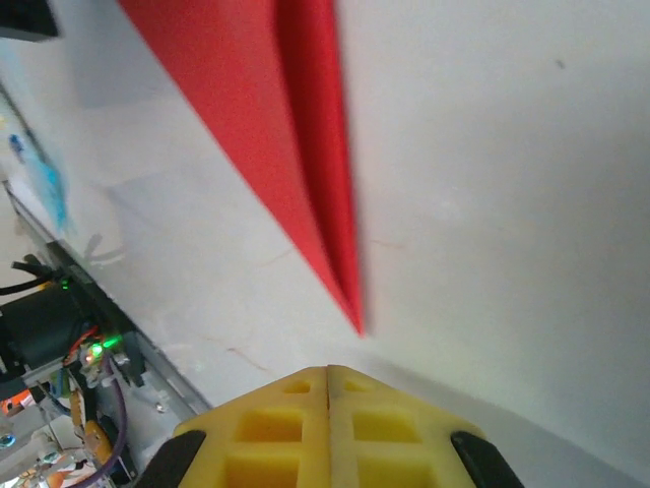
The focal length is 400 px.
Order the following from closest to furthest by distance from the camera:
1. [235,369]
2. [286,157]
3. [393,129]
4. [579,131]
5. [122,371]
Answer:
[579,131] → [393,129] → [286,157] → [235,369] → [122,371]

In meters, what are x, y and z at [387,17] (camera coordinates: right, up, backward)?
(0.011, 0.037, -0.065)

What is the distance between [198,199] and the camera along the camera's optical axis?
0.140m

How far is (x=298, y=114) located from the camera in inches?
3.37

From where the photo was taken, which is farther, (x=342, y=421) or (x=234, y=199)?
(x=234, y=199)

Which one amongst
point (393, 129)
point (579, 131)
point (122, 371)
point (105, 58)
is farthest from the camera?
point (122, 371)

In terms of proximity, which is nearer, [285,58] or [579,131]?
[579,131]

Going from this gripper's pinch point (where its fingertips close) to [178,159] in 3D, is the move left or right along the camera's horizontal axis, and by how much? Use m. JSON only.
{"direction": "left", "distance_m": 0.052}

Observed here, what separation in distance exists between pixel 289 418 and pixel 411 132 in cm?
5.5

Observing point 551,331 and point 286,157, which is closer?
point 551,331

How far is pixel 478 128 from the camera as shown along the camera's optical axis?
62 mm

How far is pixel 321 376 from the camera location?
0.275 ft

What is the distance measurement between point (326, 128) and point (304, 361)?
78mm

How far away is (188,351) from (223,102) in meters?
0.156

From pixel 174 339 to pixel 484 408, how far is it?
0.191m

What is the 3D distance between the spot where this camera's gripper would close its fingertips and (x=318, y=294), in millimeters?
25

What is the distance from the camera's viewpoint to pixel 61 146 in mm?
251

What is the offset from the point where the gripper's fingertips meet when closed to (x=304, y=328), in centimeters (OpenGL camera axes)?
(-0.7, 0.8, -2.7)

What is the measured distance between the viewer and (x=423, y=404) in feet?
0.237

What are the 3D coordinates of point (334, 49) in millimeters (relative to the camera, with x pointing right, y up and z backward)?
(2, 36, -74)

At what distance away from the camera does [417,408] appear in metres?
0.071

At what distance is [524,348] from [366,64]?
0.190 feet

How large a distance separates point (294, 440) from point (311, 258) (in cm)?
4.5

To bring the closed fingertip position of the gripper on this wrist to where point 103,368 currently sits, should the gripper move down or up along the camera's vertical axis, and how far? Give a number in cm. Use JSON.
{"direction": "down", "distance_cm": 8.6}

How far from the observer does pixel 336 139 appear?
0.081 meters

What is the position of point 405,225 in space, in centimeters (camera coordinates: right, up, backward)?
(1.6, 0.4, -7.9)

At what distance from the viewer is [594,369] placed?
63 millimetres
